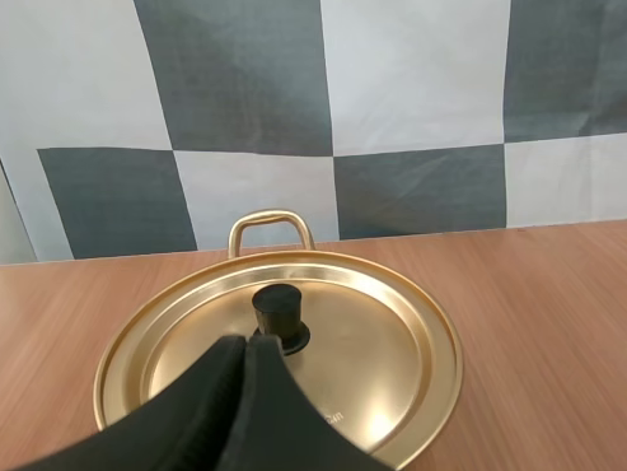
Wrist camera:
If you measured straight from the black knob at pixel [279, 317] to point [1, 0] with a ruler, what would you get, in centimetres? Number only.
41.4
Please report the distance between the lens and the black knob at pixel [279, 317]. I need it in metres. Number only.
0.228
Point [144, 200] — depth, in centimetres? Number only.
51.3
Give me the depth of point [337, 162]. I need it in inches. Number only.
17.7
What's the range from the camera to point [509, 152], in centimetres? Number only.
45.2
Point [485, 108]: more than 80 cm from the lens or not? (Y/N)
N
